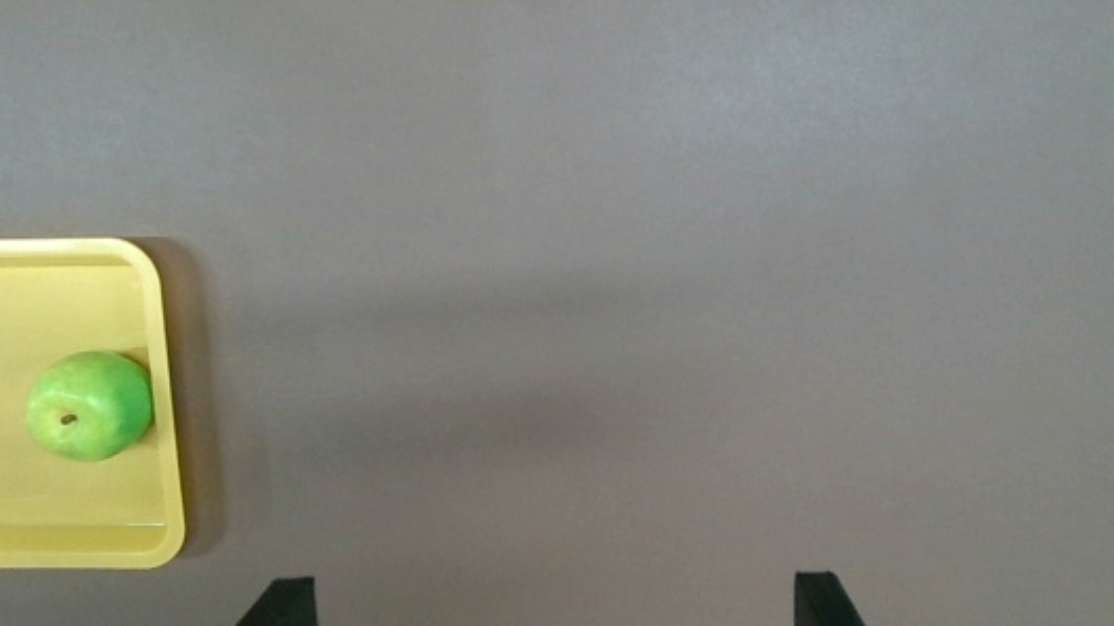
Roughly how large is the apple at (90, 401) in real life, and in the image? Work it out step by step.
Physical size ≈ 8.0 cm
Edges: (90, 352), (90, 461)
Size in pixels = 461 - 352 = 109 px
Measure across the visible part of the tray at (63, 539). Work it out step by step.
Physical size ≈ 26.4 cm
Edges: (61, 239), (61, 566)
Size in pixels = 566 - 239 = 327 px
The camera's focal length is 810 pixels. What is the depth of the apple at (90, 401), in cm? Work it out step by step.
Distance from the camera = focal length × physical size / size in pixels = 810 × 8.0 / 109 = 59.4 cm
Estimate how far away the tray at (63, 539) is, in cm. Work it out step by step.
Distance from the camera = focal length × physical size / size in pixels = 810 × 26.4 / 327 = 65.4 cm
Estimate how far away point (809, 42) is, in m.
0.580
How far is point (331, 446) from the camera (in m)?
0.647
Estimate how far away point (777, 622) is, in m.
0.647
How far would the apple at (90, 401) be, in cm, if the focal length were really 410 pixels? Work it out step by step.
Distance from the camera = focal length × physical size / size in pixels = 410 × 8.0 / 109 = 30.1 cm
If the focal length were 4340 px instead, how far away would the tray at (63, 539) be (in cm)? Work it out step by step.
Distance from the camera = focal length × physical size / size in pixels = 4340 × 26.4 / 327 = 350.4 cm
